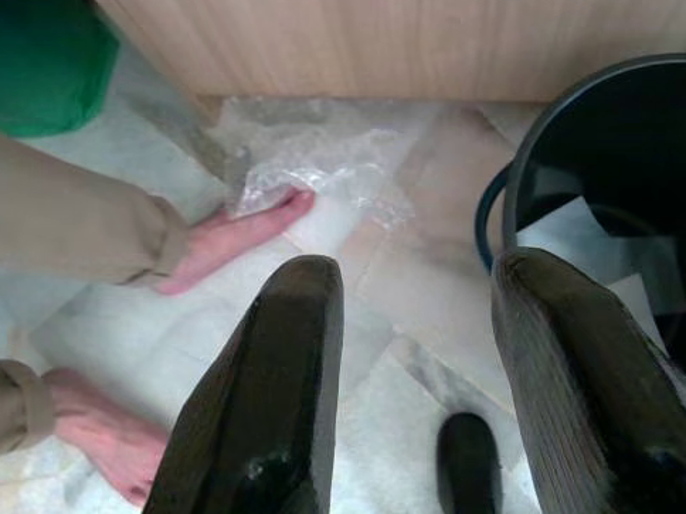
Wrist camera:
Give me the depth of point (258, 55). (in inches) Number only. 26.4
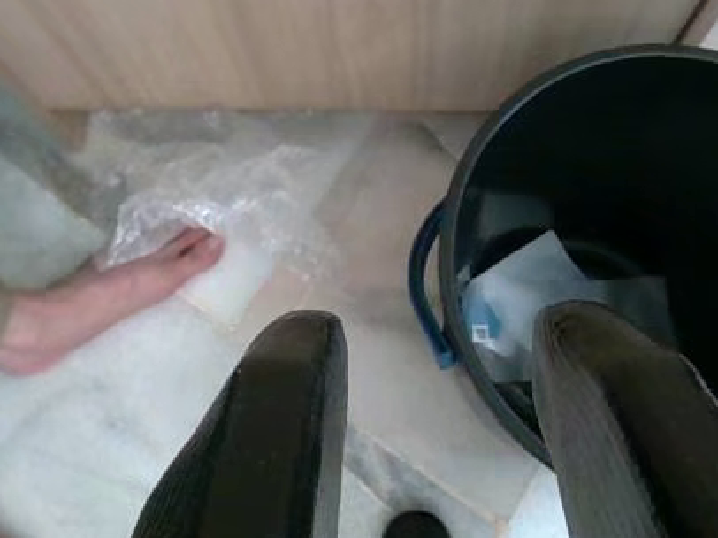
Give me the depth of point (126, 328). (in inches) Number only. 28.2
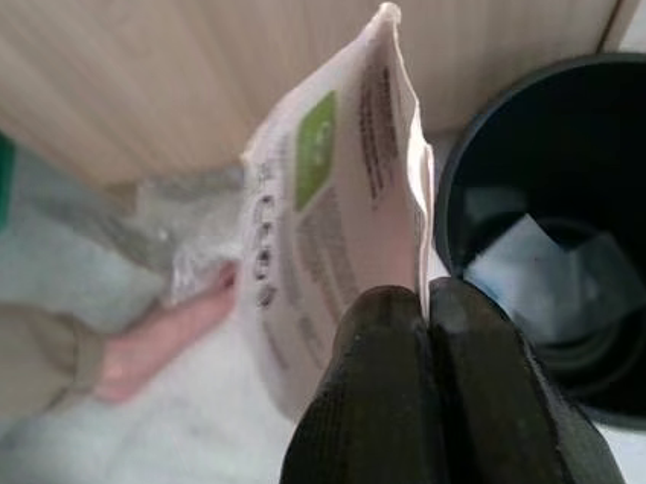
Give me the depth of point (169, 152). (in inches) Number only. 29.8
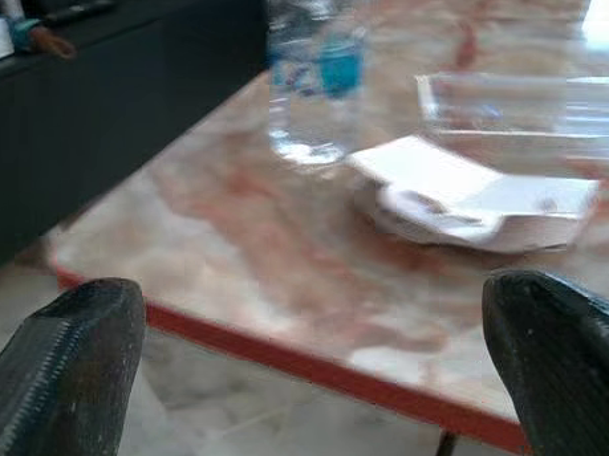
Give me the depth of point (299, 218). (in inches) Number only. 11.3
